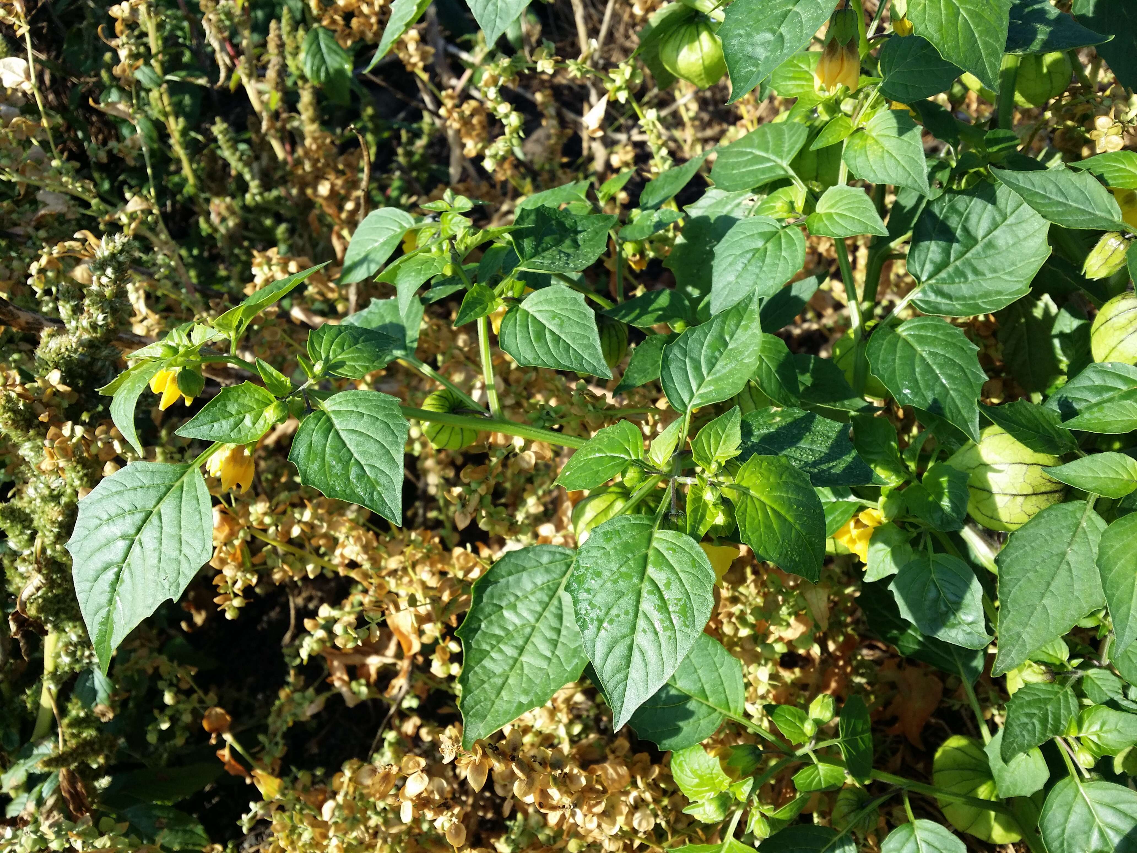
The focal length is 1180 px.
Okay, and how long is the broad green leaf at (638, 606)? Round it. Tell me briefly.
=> Along its longest axis, the broad green leaf at (638, 606) measures 6 cm.
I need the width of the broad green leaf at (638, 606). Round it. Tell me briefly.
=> The breadth of the broad green leaf at (638, 606) is about 4 cm.
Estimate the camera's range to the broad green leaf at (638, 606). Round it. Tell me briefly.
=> The broad green leaf at (638, 606) has a depth from the camera of 34 cm.
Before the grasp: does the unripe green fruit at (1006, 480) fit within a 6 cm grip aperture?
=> yep
